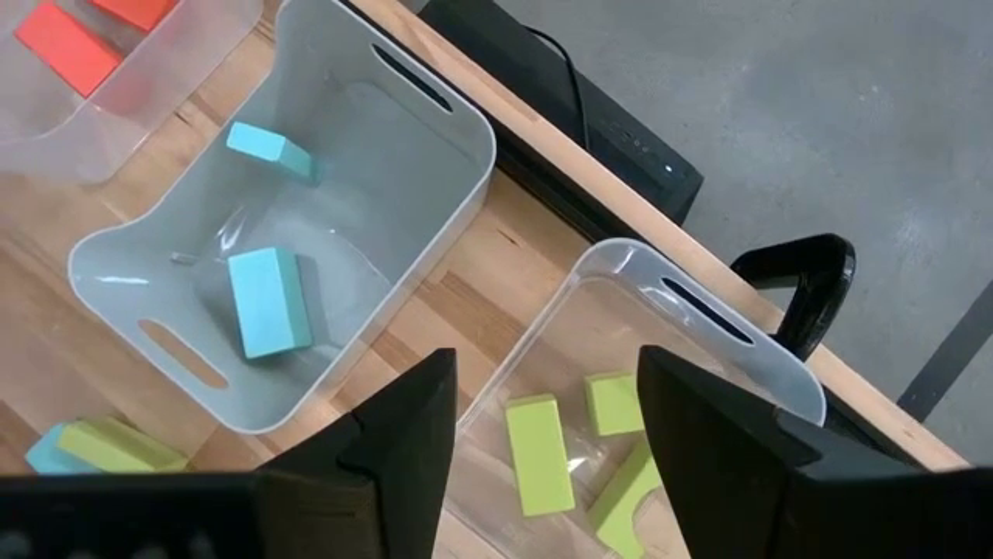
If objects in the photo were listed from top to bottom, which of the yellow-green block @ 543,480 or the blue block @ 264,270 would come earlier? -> the blue block
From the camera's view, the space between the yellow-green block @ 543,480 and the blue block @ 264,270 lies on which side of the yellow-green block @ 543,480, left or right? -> left
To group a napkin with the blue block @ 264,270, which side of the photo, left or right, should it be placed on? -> left
